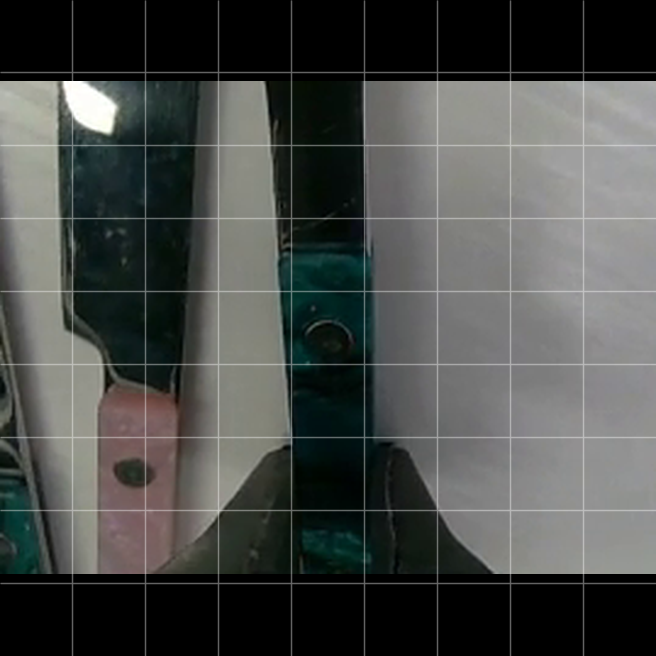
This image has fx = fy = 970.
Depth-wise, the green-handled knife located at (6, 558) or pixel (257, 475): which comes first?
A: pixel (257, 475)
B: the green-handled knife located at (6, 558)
A: pixel (257, 475)

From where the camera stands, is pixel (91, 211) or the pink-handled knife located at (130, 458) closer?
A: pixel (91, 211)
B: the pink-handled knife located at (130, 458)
A: pixel (91, 211)

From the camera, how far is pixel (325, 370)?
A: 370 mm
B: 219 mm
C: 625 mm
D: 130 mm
D: 130 mm

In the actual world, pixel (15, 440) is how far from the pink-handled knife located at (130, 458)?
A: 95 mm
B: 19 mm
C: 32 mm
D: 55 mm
B: 19 mm

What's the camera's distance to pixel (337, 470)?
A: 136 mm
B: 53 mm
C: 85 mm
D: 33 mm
A: 136 mm

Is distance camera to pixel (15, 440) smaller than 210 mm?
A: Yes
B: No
A: Yes

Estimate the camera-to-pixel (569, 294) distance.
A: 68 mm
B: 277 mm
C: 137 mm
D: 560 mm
C: 137 mm

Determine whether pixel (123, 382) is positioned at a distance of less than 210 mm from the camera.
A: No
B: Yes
B: Yes

